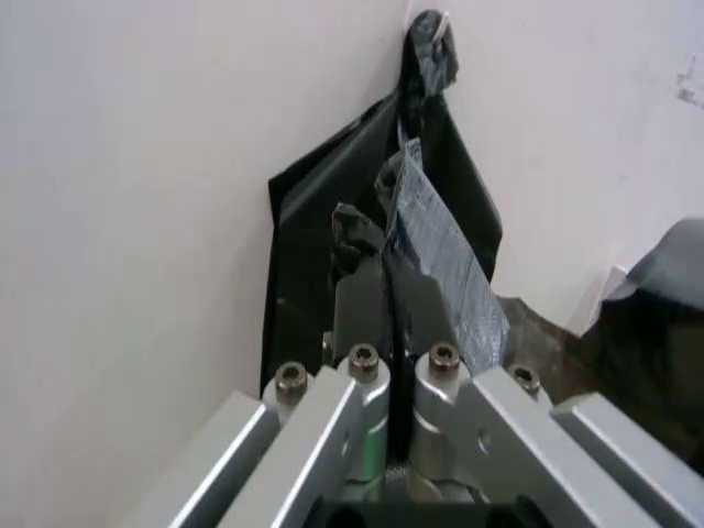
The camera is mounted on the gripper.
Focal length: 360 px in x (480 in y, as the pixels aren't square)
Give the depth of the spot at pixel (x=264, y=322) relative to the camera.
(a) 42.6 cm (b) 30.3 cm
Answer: a
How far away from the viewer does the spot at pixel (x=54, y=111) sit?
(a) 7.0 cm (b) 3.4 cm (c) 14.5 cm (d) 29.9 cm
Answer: d
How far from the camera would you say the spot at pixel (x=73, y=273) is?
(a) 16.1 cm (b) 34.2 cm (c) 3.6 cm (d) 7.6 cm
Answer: b
